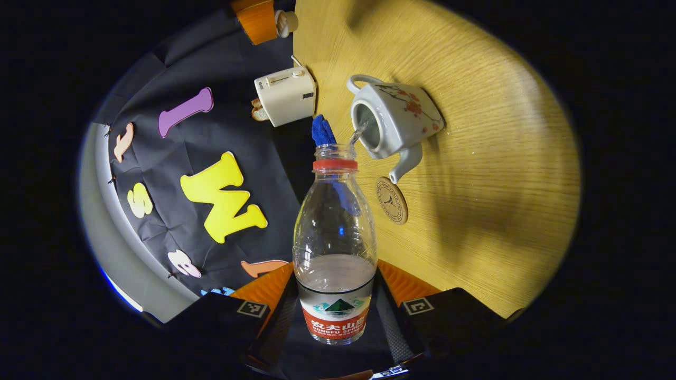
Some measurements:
- How much is the distance from point <269, 227> to the open white ceramic teapot at <393, 120>?
- roughly 612 millimetres
- Checking: how far is point <233, 149> from point <287, 274>?
- About 581 millimetres.
- is the open white ceramic teapot at <393, 120> nearer to camera compared to point <277, 121>
Write 1 for yes and 0 for no.
- 1
- In this picture, how far from the camera is point <203, 250>?
- 561 millimetres.
